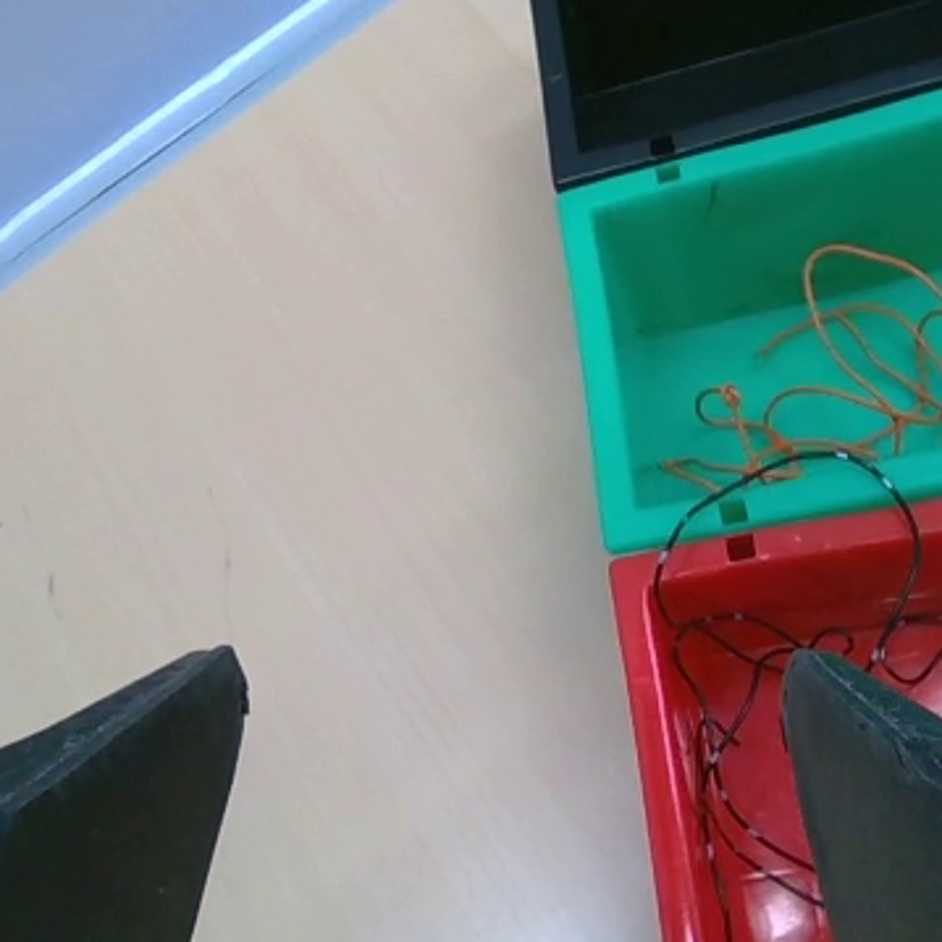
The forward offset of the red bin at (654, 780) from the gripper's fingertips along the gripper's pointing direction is 32 mm.
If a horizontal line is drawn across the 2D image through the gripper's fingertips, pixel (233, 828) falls below it.
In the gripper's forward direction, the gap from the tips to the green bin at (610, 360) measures 141 mm.
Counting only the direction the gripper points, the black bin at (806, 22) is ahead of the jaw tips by 324 mm.
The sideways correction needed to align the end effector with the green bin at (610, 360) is 23 mm to the right.
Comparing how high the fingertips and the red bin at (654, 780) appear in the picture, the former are higher.
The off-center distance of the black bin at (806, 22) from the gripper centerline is 106 mm to the right.
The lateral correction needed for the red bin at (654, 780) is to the right.
